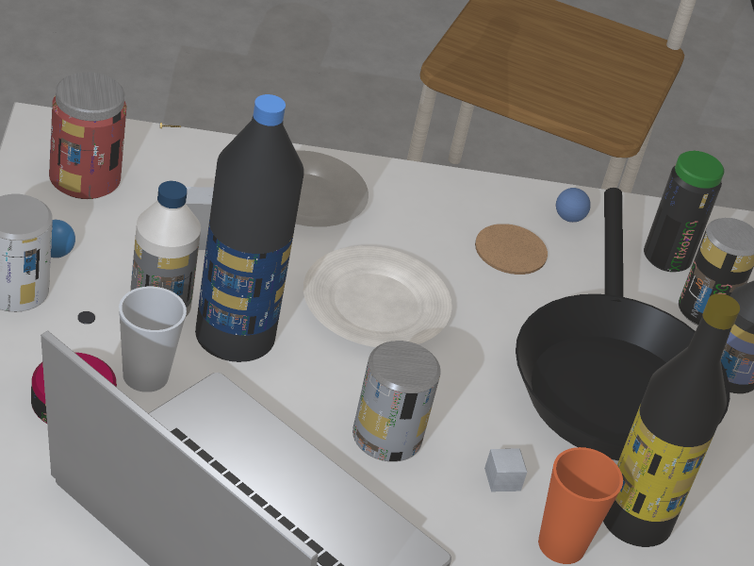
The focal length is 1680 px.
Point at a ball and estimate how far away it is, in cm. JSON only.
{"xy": [573, 205], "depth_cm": 205.4}
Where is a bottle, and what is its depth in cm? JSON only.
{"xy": [250, 237], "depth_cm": 168.8}
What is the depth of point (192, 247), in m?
1.773
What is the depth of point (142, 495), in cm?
151.1
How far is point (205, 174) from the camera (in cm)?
203.4
